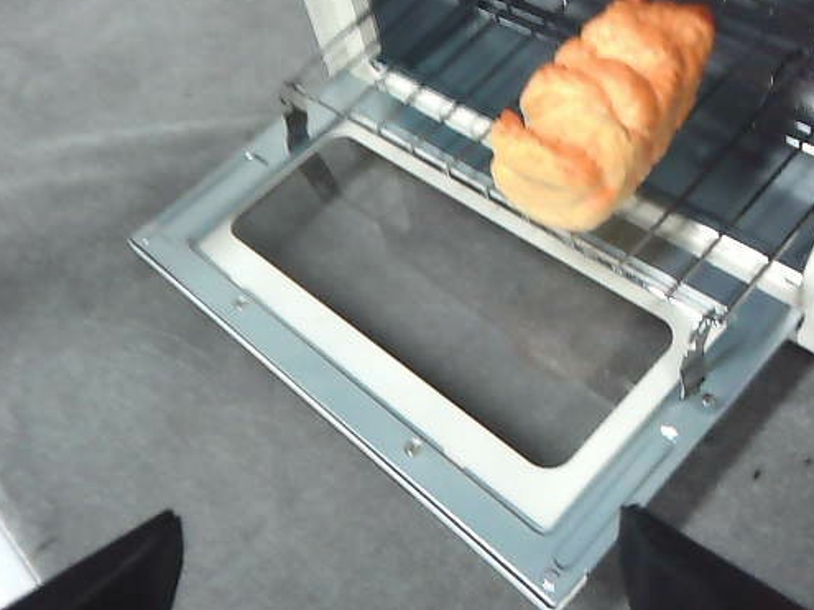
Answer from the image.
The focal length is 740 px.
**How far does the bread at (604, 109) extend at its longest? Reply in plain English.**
The real-world length of the bread at (604, 109) comes to approximately 10.8 cm.

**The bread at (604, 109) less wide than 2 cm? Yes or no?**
no

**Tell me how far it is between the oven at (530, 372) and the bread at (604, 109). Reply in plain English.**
distance from the oven at (530, 372) to the bread at (604, 109) is roughly 13.1 cm

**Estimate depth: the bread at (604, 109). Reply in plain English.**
The estimated depth of the bread at (604, 109) from the camera is 29.8 cm.

